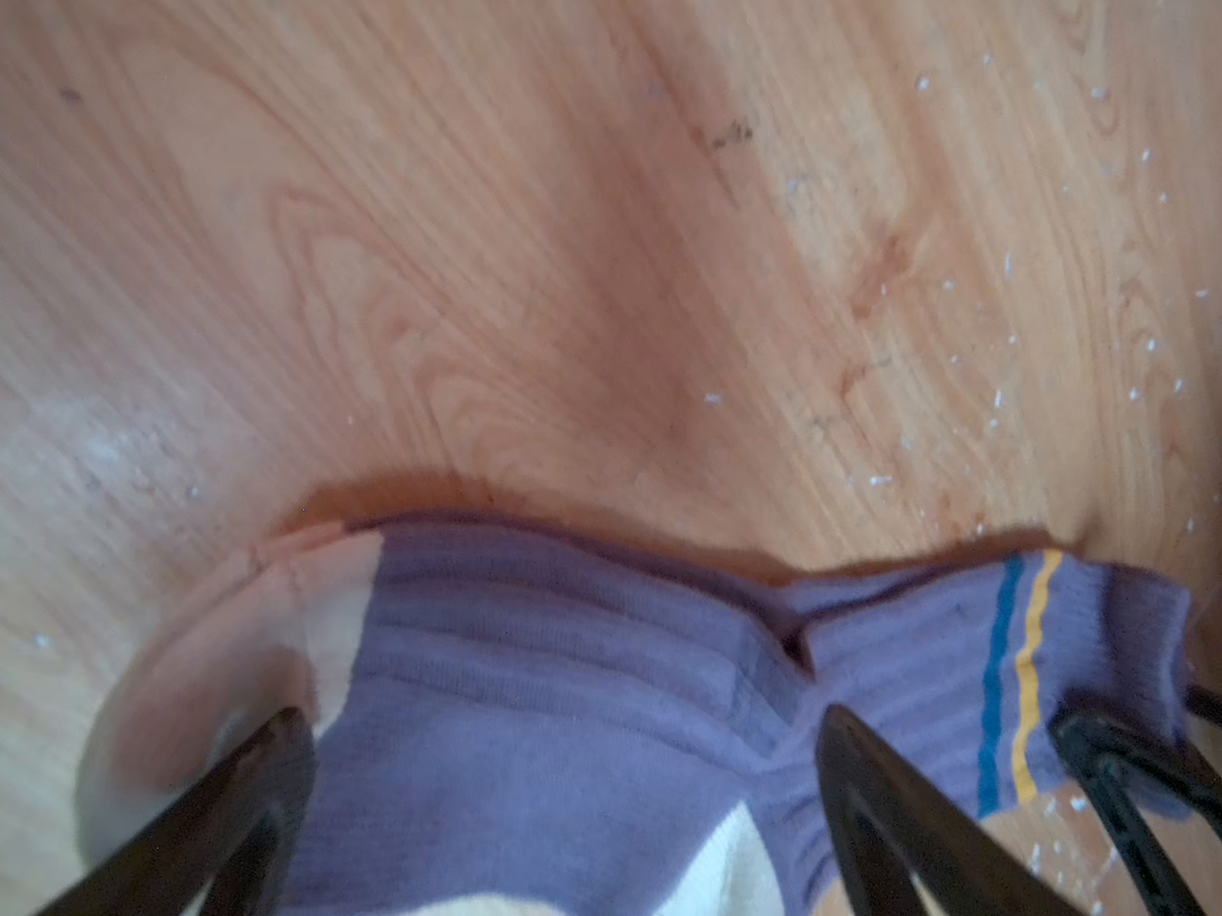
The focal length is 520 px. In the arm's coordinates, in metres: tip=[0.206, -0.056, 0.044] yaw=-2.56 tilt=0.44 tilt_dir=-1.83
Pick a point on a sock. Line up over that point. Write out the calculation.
Sock: pixel (565, 700)
Spot straight below the gripper: (522, 670)
Error right in the image ≈ 0.011 m
Error up in the image ≈ -0.011 m
Image right, in the arm's axes = (cos(yaw), sin(yaw)) = (cos(-2.56), sin(-2.56)) = (-0.836, -0.549)
Image up, in the arm's axes = (-sin(yaw), cos(yaw)) = (0.549, -0.836)
Move = error right × image right + error up × image up = 0.011 × (-0.836, -0.549) + (-0.011) × (0.549, -0.836) = (-0.015, 0.003) m
Target = tip + move = (0.206, -0.056) + (-0.015, 0.003) = (0.191, -0.053) m
Distance to move = √((-0.015)² + 0.003²) = 0.015 m
Lined up before moving (within 0.02 m)? 0.015 < 0.02, so yes
